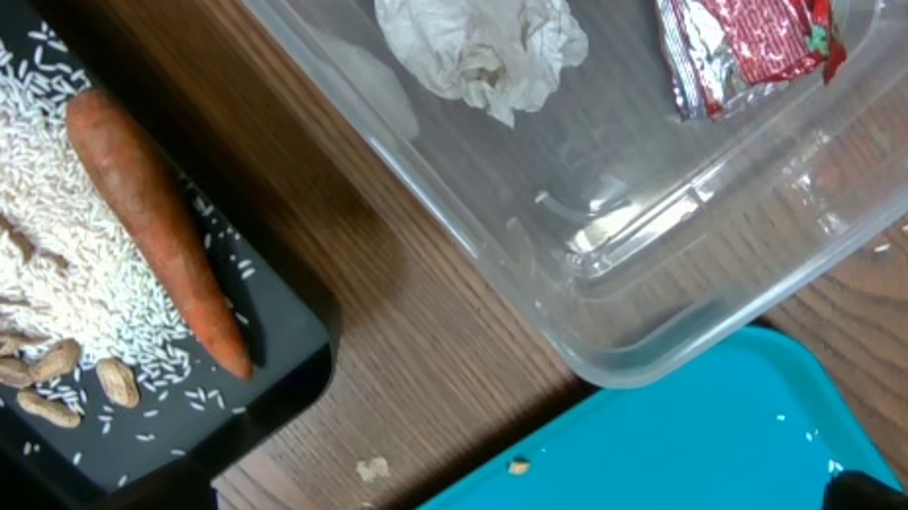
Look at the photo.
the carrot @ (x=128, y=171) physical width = 0.02 m
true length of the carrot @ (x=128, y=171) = 0.13 m
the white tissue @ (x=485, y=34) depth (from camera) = 0.21 m
